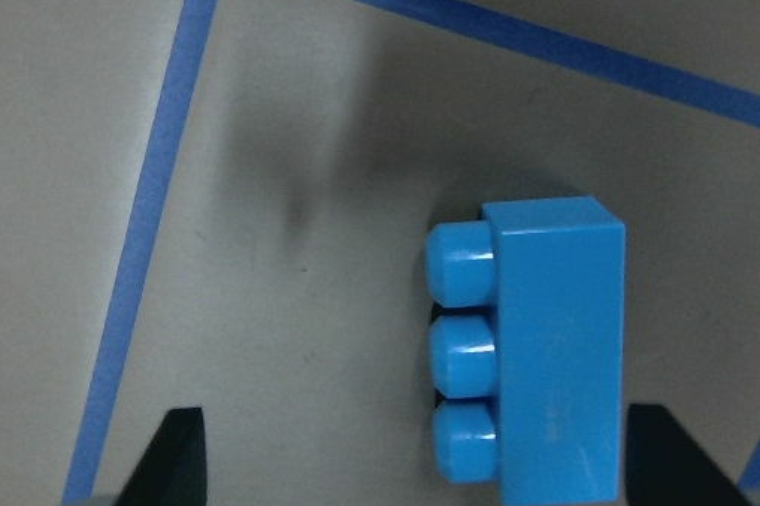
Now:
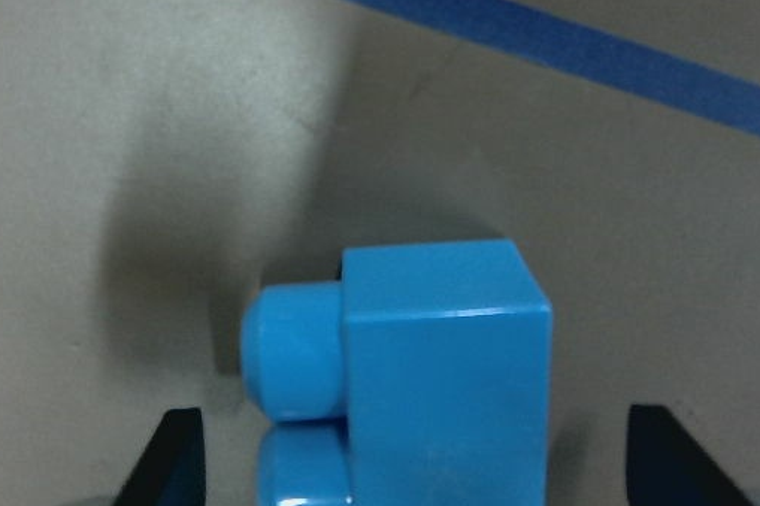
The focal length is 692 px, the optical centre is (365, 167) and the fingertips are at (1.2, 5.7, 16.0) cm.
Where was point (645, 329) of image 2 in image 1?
[684, 258]
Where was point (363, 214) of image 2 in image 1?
[494, 180]
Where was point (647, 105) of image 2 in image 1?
[678, 106]
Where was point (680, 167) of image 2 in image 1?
[701, 146]
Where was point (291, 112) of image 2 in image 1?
[448, 114]
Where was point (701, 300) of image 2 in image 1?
[721, 238]
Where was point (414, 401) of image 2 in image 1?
[540, 287]
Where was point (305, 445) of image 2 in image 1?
[465, 326]
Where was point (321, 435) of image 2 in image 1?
[474, 319]
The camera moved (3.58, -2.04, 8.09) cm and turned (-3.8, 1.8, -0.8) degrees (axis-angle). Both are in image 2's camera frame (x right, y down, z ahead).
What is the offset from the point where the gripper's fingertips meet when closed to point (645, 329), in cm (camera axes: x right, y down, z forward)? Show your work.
Match in image 1: (684, 258)
Lens distortion: small
With the camera's turn undone = (684, 258) rotated by (3.8, -1.8, 0.8) degrees = (655, 215)
Shift in y = 215 − 329 = -114 px
Pixels from centre = 215 − 167 = 48 px
Depth = (focal length × move down − pixels from centre × move ahead) ÷ shift = (692 × (-2.04) − 48 × 8.09) ÷ (-114) = (-1411.68 − 388.32) ÷ (-114) = -1800 ÷ (-114) = 15.8 cm
Right of the camera = (x − centre x) × depth ÷ focal length = (645 − 365) × 15.8 ÷ 692 = 6.4 cm
Down from the camera = (y − centre y) × depth ÷ focal length = (329 − 167) × 15.8 ÷ 692 = 3.7 cm
Offset = (right, down, depth) − fingertips = (6.4, 3.7, 15.8) − (1.2, 5.7, 16.0) = (5.2, -2.0, -0.2) cm
Between the fingers? no
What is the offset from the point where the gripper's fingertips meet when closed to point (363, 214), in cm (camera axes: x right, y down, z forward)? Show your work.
Match in image 1: (494, 180)
Lens distortion: small
With the camera's turn undone = (494, 180) rotated by (3.8, -1.8, 0.8) degrees = (472, 136)
Shift in x = 472 − 363 = 109 px
Pixels from centre = 472 − 365 = 107 px
Depth = (focal length × move right − pixels from centre × move ahead) ÷ shift = (692 × 3.58 − 107 × 8.09) ÷ 109 = (2477.36 − 865.63) ÷ 109 = 1611.73 ÷ 109 = 14.8 cm
Right of the camera = (x − centre x) × depth ÷ focal length = (363 − 365) × 14.8 ÷ 692 = 0.0 cm
Down from the camera = (y − centre y) × depth ÷ focal length = (214 − 167) × 14.8 ÷ 692 = 1.0 cm
Offset = (right, down, depth) − fingertips = (0.0, 1.0, 14.8) − (1.2, 5.7, 16.0) = (-1.2, -4.7, -1.2) cm
Between the fingers? no
